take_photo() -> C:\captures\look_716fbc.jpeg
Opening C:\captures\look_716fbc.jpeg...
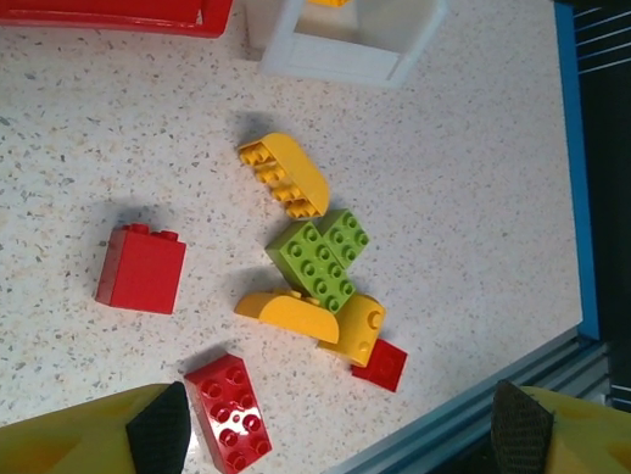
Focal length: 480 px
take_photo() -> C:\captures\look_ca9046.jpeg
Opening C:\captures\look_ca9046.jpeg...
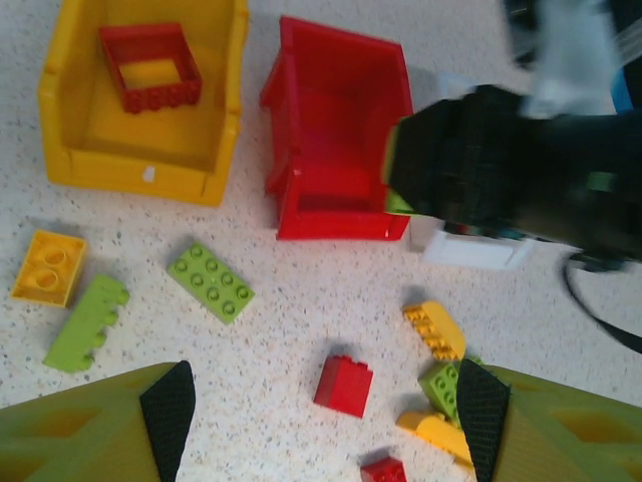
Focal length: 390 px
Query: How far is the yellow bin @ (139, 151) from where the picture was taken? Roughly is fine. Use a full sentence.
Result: The yellow bin @ (139, 151) sits 32 centimetres from the camera.
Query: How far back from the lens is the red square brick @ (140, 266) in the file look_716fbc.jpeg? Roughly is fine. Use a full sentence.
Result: The distance between the camera and the red square brick @ (140, 266) in the file look_716fbc.jpeg comes out to 24 centimetres.
